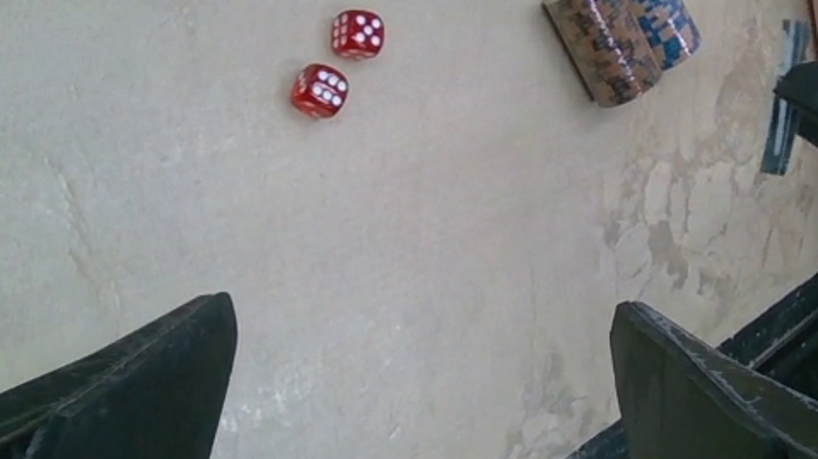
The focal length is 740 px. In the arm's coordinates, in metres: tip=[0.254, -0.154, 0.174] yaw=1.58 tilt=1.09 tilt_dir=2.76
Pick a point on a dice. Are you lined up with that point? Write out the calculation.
Dice: pixel (321, 91)
Spot straight below the gripper: (176, 296)
Error right in the picture: about 0.049 m
Error up in the picture: about 0.084 m
Picture right, in the arm's axes = (cos(yaw), sin(yaw)) = (cos(1.58), sin(1.58)) = (-0.009, 1.000)
Picture up, in the arm's axes = (-sin(yaw), cos(yaw)) = (-1.000, -0.009)
Move = error right * picture right + error up * picture up = 0.049 * (-0.009, 1.000) + 0.084 * (-1.000, -0.009) = (-0.084, 0.048) m
Target = tip + move = (0.254, -0.154) + (-0.084, 0.048) = (0.170, -0.106) m
Length of the move = sqrt((-0.084)^2 + 0.048^2) = 0.097 m
Lined up (within 0.02 m)? 0.097 >= 0.02, so no
